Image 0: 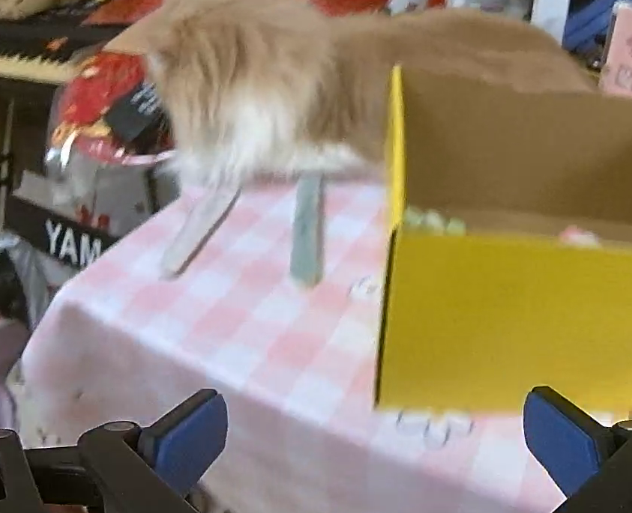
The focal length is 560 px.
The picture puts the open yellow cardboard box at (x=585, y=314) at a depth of 9.2 inches.
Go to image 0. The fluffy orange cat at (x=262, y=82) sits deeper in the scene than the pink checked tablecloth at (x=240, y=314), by 3.4 inches.
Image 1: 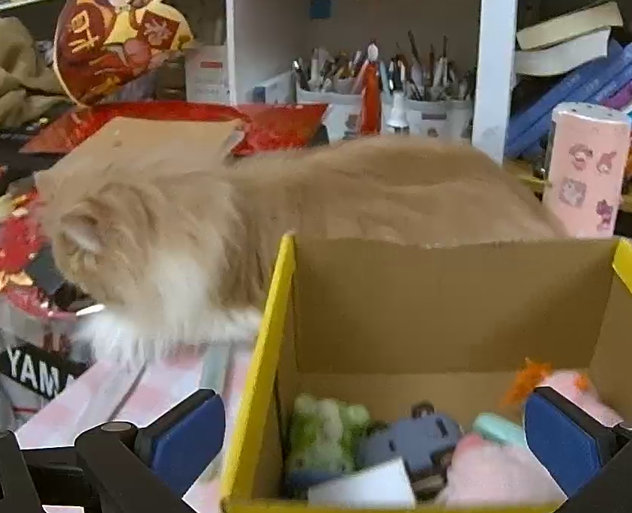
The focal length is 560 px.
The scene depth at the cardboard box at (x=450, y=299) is 15.0 inches.
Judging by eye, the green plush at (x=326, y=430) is 12.3 inches from the camera.
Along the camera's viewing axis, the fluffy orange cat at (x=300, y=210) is 18.5 inches out.
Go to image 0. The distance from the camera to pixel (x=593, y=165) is 16.0 inches.
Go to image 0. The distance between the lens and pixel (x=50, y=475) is 3.3 inches.
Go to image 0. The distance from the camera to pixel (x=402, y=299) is 9.5 inches.
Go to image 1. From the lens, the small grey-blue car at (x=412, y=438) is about 11.7 inches away.
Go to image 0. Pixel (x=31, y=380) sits 16.2 inches from the camera.
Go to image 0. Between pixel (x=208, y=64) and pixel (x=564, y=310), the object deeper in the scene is pixel (x=208, y=64).
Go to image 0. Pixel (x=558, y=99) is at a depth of 15.0 inches.
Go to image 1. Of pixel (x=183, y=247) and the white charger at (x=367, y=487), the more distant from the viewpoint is pixel (x=183, y=247).
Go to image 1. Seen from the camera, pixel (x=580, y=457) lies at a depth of 3.9 inches.
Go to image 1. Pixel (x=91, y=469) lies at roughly 3.2 inches from the camera.
